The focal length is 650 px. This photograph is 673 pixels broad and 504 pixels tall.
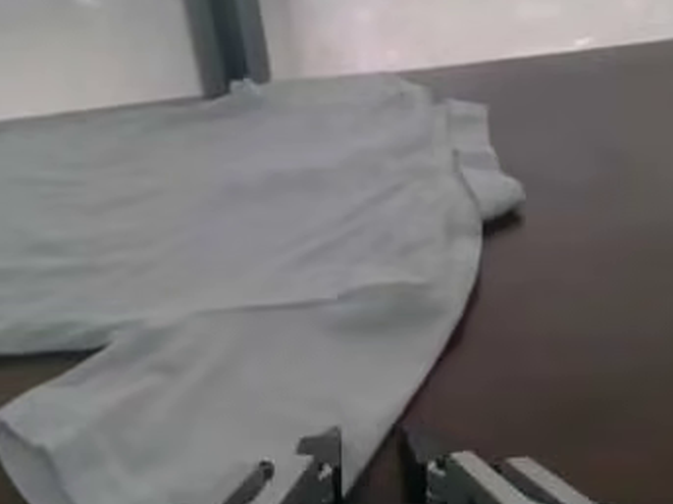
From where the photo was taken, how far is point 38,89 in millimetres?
930

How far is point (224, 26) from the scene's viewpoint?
2.887ft

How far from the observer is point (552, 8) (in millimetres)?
865

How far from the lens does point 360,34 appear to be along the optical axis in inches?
34.84

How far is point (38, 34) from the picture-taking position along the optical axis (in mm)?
902

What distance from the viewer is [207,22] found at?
88.0 centimetres

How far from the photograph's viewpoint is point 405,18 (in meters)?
0.88
